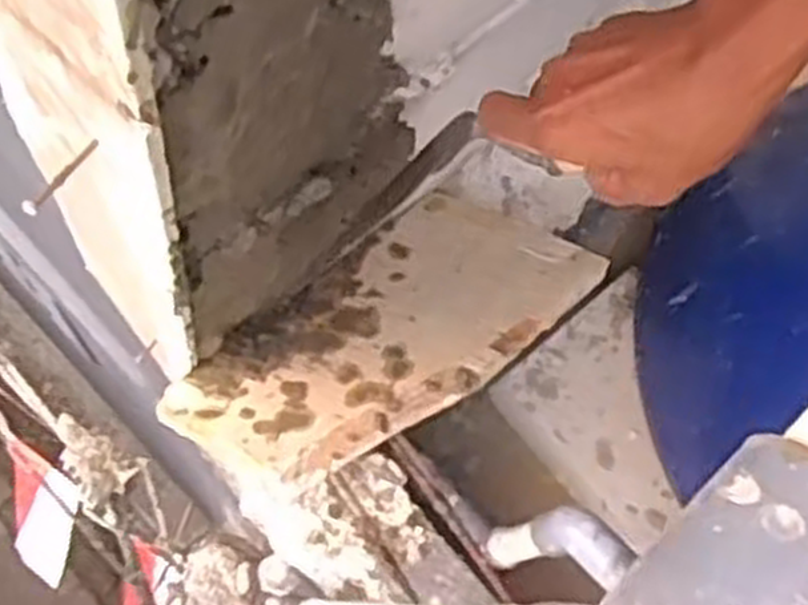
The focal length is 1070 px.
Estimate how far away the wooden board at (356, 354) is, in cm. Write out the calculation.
Edges: (214, 459), (540, 226)
Actual span ≈ 29.7 cm
Apparent span = sqrt((540 - 214)^2 + (459 - 226)^2) = 401 px
Distance from the camera = focal length * actual span / apparent span = 1070 * 29.7 / 401 = 79.2 cm
